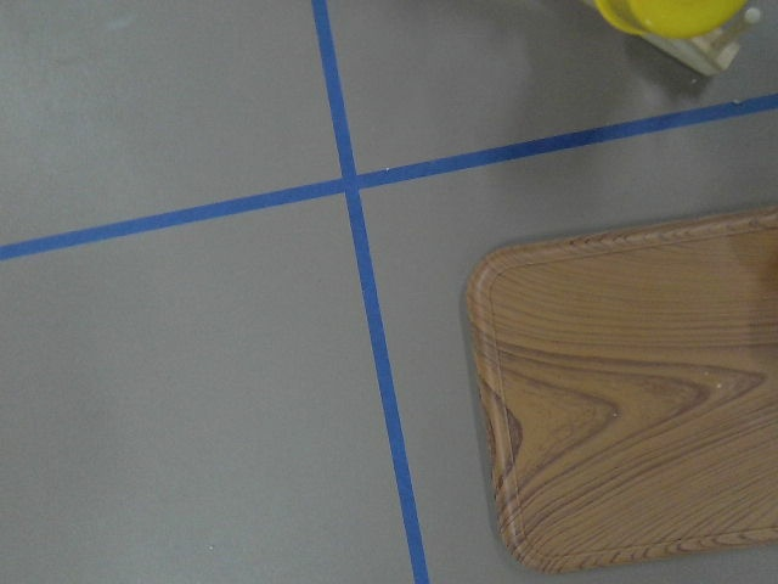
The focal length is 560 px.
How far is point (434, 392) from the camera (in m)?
0.39
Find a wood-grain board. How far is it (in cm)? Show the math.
Position in the image: (625, 346)
Opposite edges: (619, 231), (664, 554)
Size in pixels = √((664 − 619)² + (554 − 231)²) = 326 px
Physical size ≈ 21.4 cm
Distance from the camera = focal length × physical size / size in pixels = 560 × 21.4 / 326 = 36.8 cm
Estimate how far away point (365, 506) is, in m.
0.39
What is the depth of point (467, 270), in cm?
38.8
